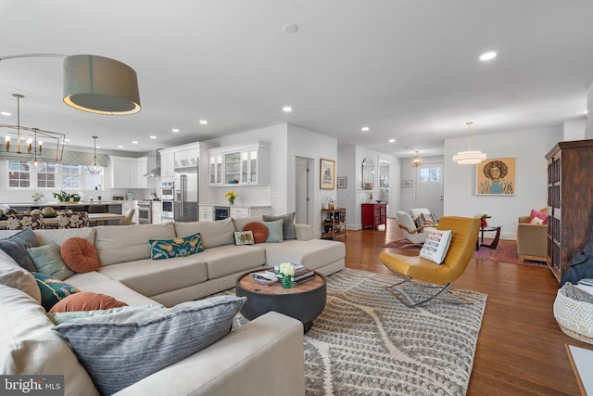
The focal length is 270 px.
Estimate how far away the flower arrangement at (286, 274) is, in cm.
232.4
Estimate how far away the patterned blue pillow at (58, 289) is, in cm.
142.0
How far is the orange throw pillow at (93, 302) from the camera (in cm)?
111.9
